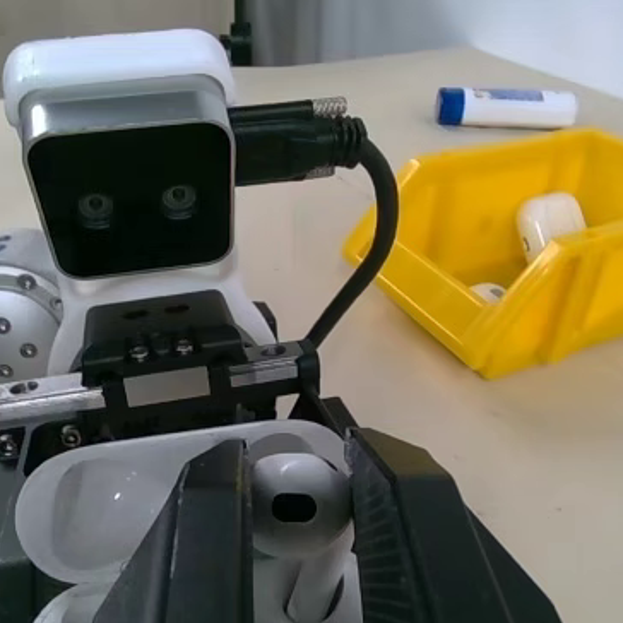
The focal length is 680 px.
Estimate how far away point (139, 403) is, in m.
0.155
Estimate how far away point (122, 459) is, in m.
0.112
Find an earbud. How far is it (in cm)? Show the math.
Location: (305, 538)
Edge pixels: (302, 454), (302, 555)
Span in the image = 555 − 454 = 101 px
Real span ≈ 1.4 cm
Depth = focal length × real span / span in the image = 680 × 1.4 / 101 = 9.4 cm
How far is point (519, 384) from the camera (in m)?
0.348
